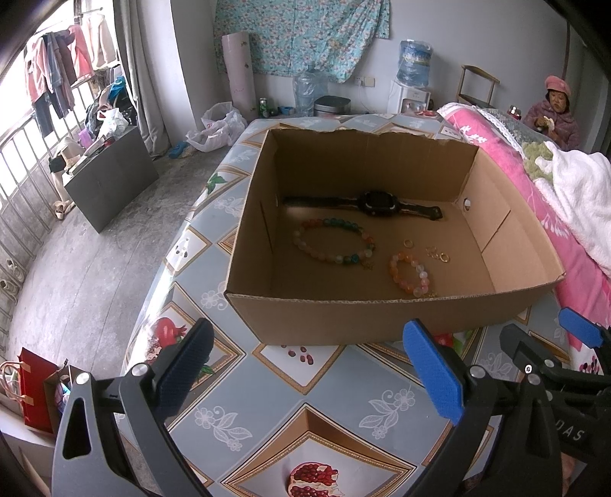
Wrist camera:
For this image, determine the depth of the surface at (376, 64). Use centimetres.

Estimated at 133.2 cm.

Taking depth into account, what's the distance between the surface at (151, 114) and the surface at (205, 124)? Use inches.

I get 17.4 in.

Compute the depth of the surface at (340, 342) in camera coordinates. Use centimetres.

20.7 cm.

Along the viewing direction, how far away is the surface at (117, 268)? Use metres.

Looks like 0.858 m.

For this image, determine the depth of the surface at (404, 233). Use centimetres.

29.2 cm.

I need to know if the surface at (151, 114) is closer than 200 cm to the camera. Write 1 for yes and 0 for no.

1

